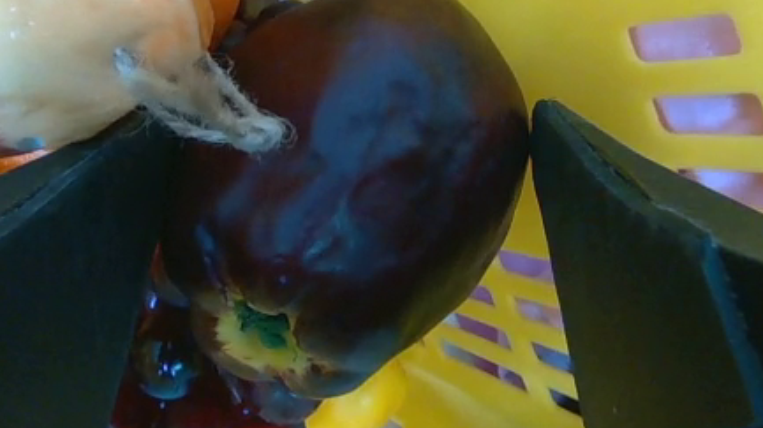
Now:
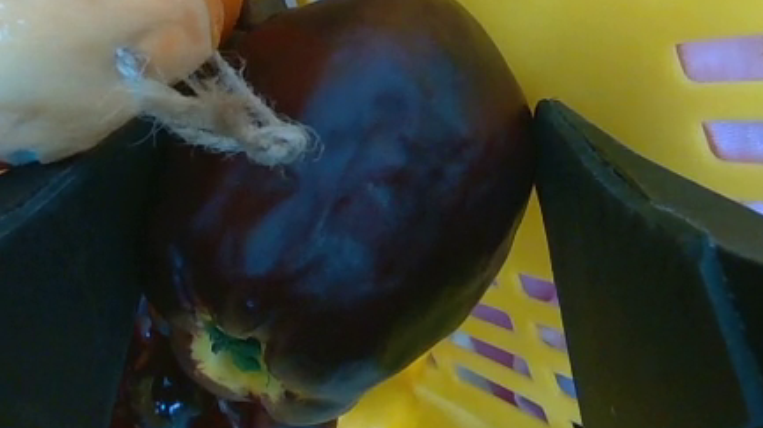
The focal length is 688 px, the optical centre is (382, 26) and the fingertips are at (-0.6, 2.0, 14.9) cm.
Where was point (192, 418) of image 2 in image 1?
[192, 378]
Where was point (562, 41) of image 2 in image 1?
[532, 28]
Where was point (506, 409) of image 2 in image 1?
[490, 381]
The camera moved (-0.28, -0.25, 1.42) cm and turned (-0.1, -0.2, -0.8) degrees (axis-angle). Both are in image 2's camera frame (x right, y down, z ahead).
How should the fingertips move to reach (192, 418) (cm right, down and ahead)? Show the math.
Same point in image 1: (192, 378)
Lens distortion: small
Without the rotation = (192, 378) rotated by (0.1, 0.2, 0.8) degrees = (190, 373)
Parallax in y = 373 - 418 = -45 px
Pixels from centre = 373 - 26 = 347 px
Depth = (focal length * move down - pixels from centre * move ahead) / parallax = (688 * (-0.25) - 347 * 1.42) / (-45) = (-172 - 492.74) / (-45) = -664.74 / (-45) = 14.8 cm
Right of the camera = (x - centre x) * depth / focal length = (192 - 382) * 14.8 / 688 = -4.1 cm
Down from the camera = (y - centre y) * depth / focal length = (418 - 26) * 14.8 / 688 = 8.4 cm
From the fingertips = (right, down, depth) - fingertips = (-4.1, 8.4, 14.8) - (-0.6, 2.0, 14.9) = (-3.5, 6.4, -0.1) cm
Would the fingertips close on that exact spot? no
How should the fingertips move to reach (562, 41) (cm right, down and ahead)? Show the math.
Same point in image 1: (532, 28)
Lens distortion: small
Without the rotation = (532, 28) rotated by (0.1, 0.2, 0.8) degrees = (534, 29)
Parallax in x = 534 - 562 = -28 px
Pixels from centre = 534 - 382 = 152 px
Depth = (focal length * move right - pixels from centre * move ahead) / parallax = (688 * (-0.28) - 152 * 1.42) / (-28) = (-192.64 - 215.84) / (-28) = -408.48 / (-28) = 14.6 cm
Right of the camera = (x - centre x) * depth / focal length = (562 - 382) * 14.6 / 688 = 3.8 cm
Down from the camera = (y - centre y) * depth / focal length = (41 - 26) * 14.6 / 688 = 0.3 cm
From the fingertips = (right, down, depth) - fingertips = (3.8, 0.3, 14.6) - (-0.6, 2.0, 14.9) = (4.4, -1.7, -0.3) cm
Would the fingertips close on that exact spot? maybe
